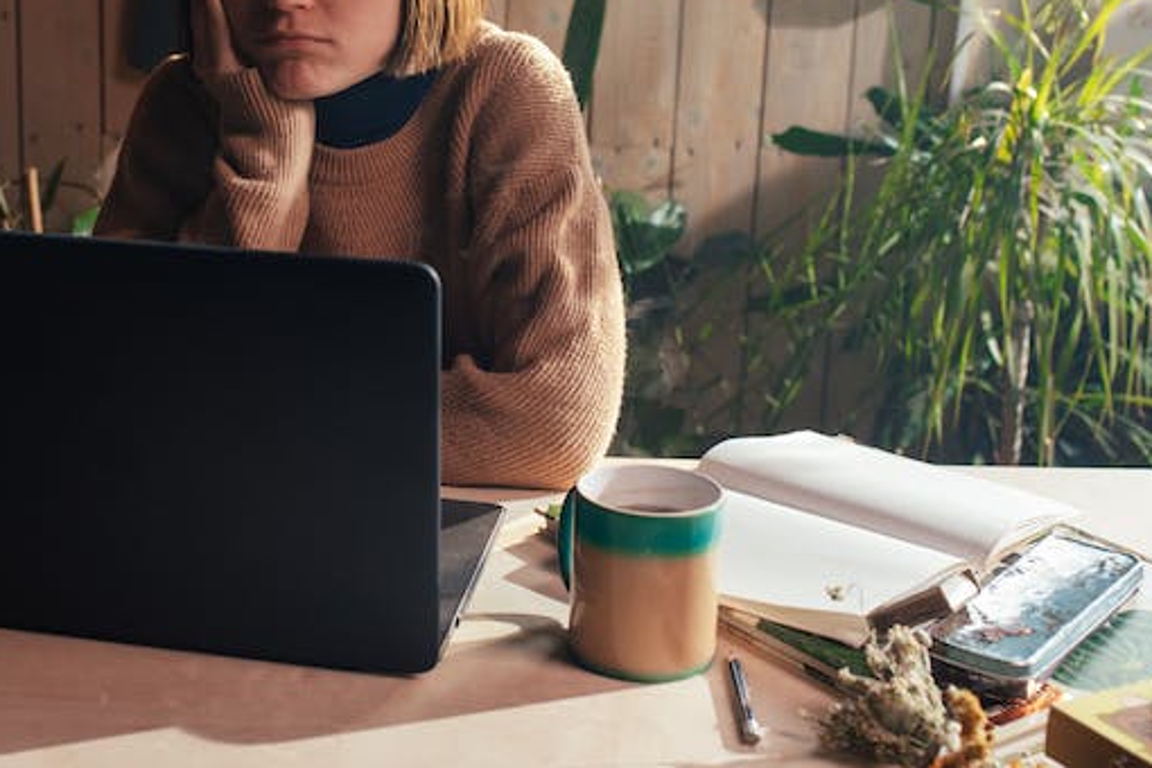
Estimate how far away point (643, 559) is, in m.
1.145
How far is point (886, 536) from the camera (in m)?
1.282
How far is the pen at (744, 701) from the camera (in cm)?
111.0
